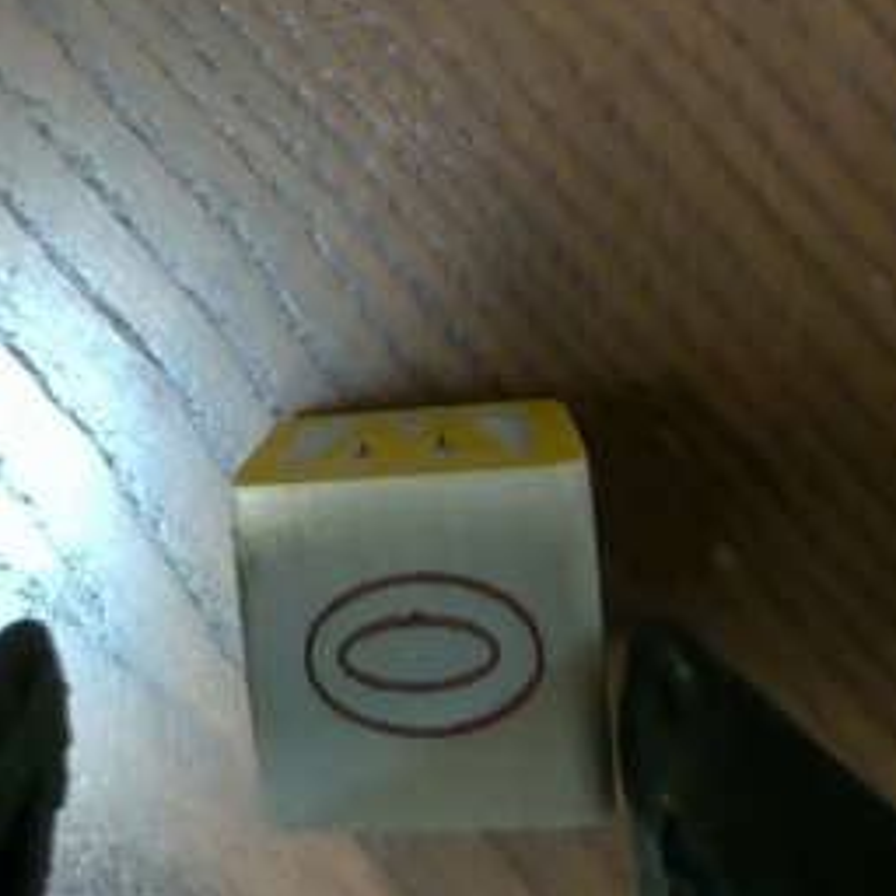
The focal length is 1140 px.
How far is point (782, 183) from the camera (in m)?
0.114
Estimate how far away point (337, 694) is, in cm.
9.4
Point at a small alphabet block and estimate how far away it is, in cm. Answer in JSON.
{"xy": [414, 530], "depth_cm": 9.2}
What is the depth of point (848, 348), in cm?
11.4
